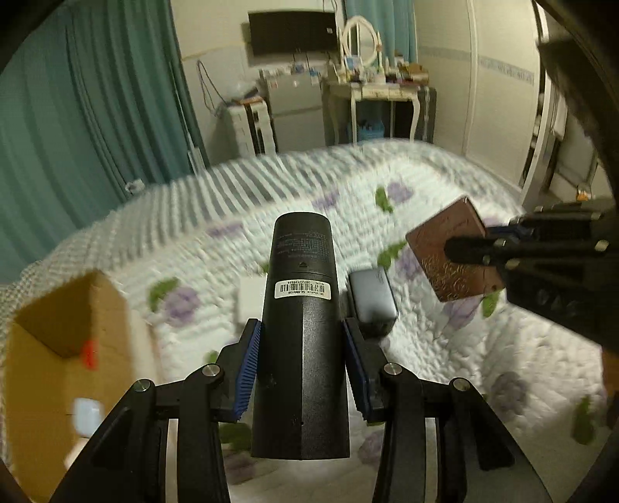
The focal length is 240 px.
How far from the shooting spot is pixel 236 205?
12.35 inches

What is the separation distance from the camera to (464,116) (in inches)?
56.58

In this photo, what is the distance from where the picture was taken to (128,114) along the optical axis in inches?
48.42

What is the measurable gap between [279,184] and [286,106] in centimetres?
143.2

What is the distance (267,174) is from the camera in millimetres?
363

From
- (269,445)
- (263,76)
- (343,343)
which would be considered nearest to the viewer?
(269,445)

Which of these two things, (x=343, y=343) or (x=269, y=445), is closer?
(x=269, y=445)

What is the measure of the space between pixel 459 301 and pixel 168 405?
24.2cm

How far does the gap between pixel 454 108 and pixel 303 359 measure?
96.83 inches

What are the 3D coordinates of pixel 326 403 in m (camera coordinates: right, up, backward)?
(0.010, -0.054, -0.082)

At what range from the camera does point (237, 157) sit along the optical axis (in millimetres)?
1590

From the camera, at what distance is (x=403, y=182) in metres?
0.325

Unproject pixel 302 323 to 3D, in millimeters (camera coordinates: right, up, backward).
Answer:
(1, -25, -99)

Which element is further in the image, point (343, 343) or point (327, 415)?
point (343, 343)

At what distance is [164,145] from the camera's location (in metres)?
1.564

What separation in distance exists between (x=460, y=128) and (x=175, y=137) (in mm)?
2513

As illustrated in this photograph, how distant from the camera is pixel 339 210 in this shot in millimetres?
307

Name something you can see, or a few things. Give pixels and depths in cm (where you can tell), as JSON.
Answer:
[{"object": "black cylindrical bottle", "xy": [302, 293], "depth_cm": 10.7}, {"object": "open cardboard box", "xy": [65, 341]}]
